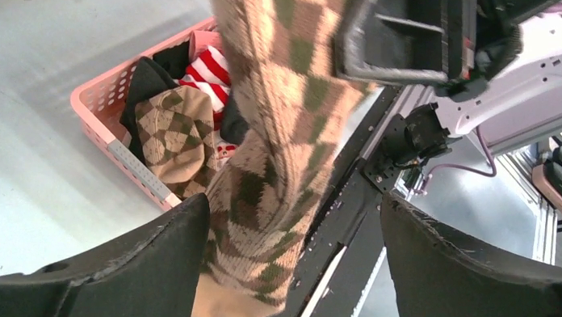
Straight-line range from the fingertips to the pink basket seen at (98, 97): 13.4 inches.
